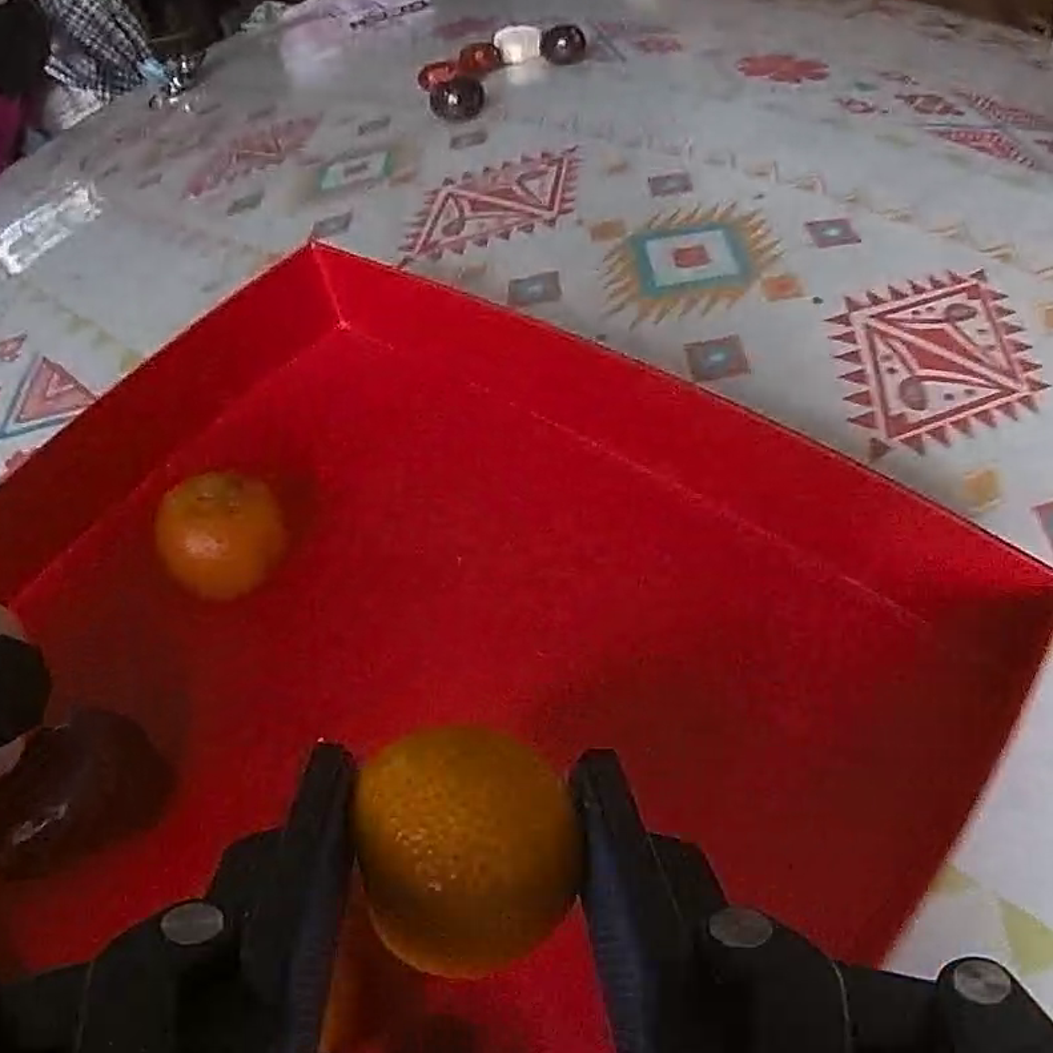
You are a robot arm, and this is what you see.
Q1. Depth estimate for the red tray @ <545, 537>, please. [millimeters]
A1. ~196 millimeters.

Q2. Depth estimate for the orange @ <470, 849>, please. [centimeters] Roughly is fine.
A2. ~10 centimeters.

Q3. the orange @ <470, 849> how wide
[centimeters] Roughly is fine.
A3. ~3 centimeters.

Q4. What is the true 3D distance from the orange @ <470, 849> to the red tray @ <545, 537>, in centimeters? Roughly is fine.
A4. ~11 centimeters.

